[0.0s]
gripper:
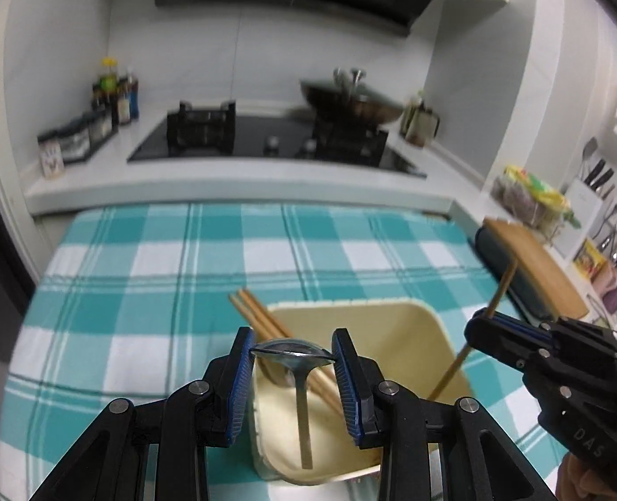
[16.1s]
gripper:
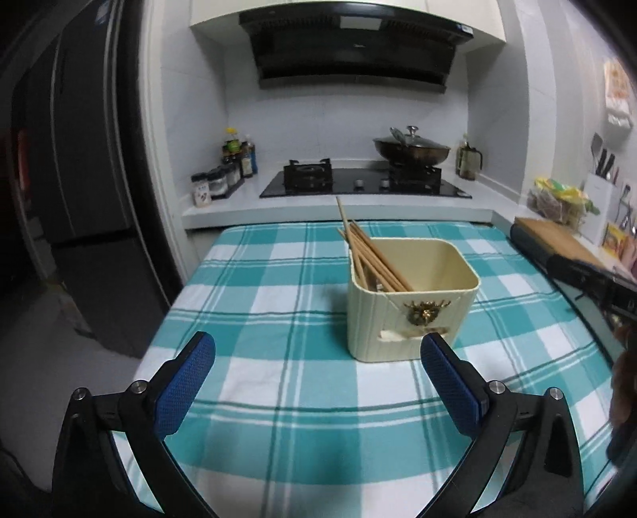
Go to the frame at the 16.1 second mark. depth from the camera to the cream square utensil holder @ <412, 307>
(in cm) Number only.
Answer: 25.2
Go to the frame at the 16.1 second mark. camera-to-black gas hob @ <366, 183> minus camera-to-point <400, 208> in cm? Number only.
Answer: 17.9
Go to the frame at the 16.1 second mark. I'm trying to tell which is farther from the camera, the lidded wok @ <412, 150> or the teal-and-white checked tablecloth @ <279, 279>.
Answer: lidded wok
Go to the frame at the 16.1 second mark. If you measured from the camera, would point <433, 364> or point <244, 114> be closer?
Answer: point <433, 364>
